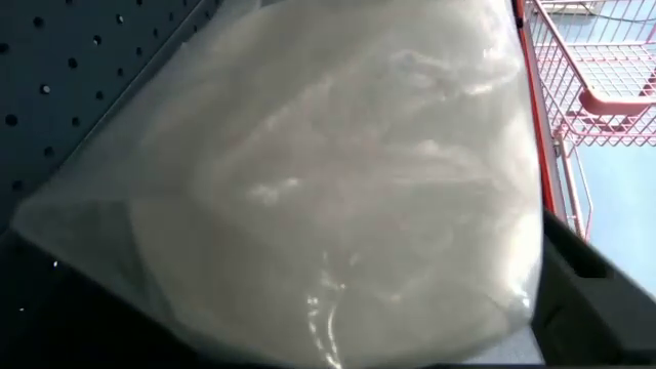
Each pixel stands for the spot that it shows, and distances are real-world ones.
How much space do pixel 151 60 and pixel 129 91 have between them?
0.122 ft

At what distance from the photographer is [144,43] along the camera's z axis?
0.277m

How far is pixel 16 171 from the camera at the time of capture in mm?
198

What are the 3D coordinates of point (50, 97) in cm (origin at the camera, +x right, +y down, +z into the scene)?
(-17.6, -5.7, 21.4)

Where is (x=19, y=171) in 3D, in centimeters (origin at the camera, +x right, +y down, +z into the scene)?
(-18.2, -0.9, 19.9)

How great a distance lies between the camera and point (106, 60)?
9.74 inches

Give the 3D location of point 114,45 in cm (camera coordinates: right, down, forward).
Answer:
(-16.0, -10.7, 25.3)

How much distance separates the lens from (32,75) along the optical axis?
0.671 feet

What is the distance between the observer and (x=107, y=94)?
24.9 cm

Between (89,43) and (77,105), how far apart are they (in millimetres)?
45

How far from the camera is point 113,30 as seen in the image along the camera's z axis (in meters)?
0.251

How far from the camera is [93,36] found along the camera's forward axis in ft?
0.782

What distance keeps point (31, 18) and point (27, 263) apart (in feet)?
0.481

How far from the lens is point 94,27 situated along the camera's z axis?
0.782 ft

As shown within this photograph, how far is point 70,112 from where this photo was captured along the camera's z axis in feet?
0.739
